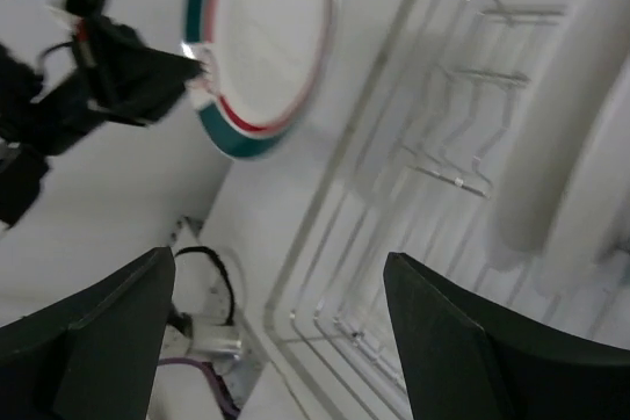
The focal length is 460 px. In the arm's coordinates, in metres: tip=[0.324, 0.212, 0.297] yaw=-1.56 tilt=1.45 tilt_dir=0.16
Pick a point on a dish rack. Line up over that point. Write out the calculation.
Dish rack: pixel (413, 168)
Spot straight below the gripper: (615, 362)
Offset right in the picture: about -0.121 m
Offset up in the picture: about 0.218 m
Picture right, in the arm's axes = (cos(yaw), sin(yaw)) = (cos(-1.56), sin(-1.56)) = (0.011, -1.000)
Picture up, in the arm's axes = (-sin(yaw), cos(yaw)) = (1.000, 0.011)
Move = offset right * picture right + offset up * picture up = -0.121 * (0.011, -1.000) + 0.218 * (1.000, 0.011) = (0.217, 0.123) m
Target = tip + move = (0.324, 0.212) + (0.217, 0.123) = (0.541, 0.335) m
Distance to move = sqrt(0.217^2 + 0.123^2) = 0.249 m
Lined up already (within 0.02 m)? 0.249 >= 0.02, so no
